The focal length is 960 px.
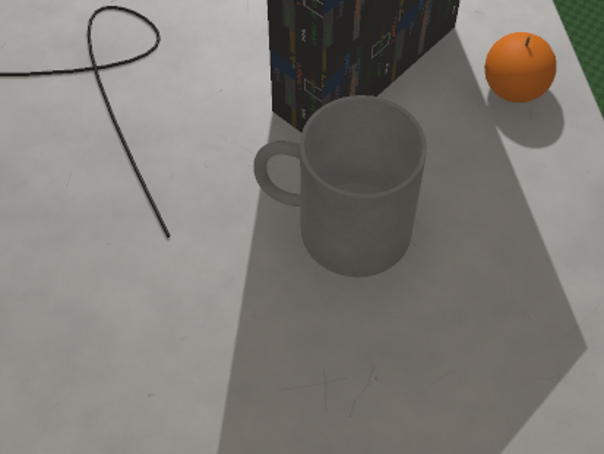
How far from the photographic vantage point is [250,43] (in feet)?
2.828

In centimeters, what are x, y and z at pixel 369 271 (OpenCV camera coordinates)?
(5.1, 3.4, 73.0)

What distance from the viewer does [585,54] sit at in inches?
79.10

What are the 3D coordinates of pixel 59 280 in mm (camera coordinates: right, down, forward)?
(-186, 41, 736)

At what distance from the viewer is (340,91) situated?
76.4cm

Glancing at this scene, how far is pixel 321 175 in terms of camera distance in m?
0.748

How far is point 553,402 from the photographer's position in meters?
0.683

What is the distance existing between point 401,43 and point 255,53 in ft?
0.449

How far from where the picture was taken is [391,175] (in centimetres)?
75.0

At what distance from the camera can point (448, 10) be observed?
0.836 meters

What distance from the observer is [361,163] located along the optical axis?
754mm

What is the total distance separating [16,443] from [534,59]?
1.629 ft

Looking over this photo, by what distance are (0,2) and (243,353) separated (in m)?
0.426

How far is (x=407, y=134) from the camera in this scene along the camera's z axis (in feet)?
2.273

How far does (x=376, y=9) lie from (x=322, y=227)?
17.4 cm

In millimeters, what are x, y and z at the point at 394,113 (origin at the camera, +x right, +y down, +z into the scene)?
(66, -82, 688)

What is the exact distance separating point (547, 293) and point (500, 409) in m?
0.103
